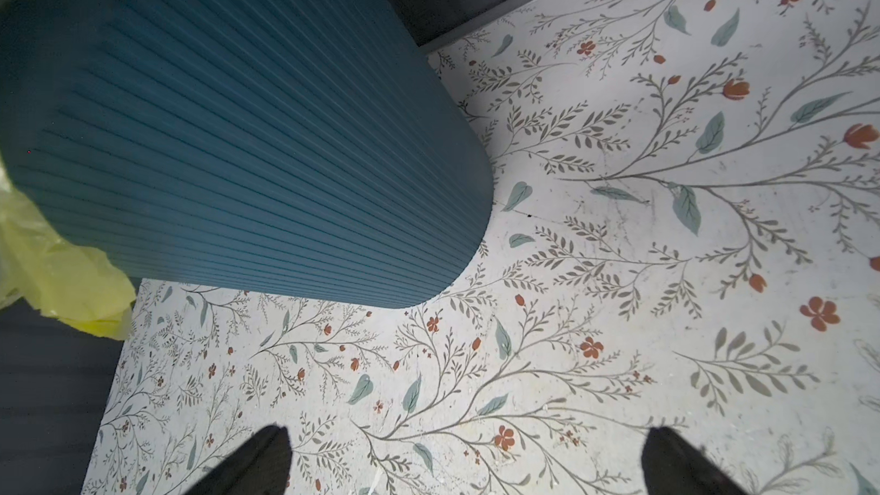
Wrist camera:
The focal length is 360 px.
Q1. relative position of the bin at (x=236, y=137) wrt fingertips in gripper coords
I need it in inches. Leave out the unit. Use signs: + is right and up and forward.
A1. [-3.4, 2.2, 3.2]

